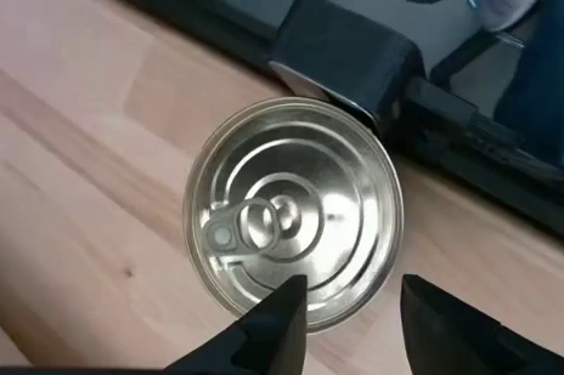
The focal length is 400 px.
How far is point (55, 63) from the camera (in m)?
0.240
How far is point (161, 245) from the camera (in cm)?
21.0
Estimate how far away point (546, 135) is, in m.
0.142
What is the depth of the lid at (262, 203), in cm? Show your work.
Actual size ≈ 8.0 cm
Endpoints: (187, 186), (400, 235)
Size in pixels = sqrt((400 - 187)^2 + (235 - 186)^2) = 219 px
Depth = focal length * actual size / size in pixels = 400 * 8.0 / 219 = 14.6 cm
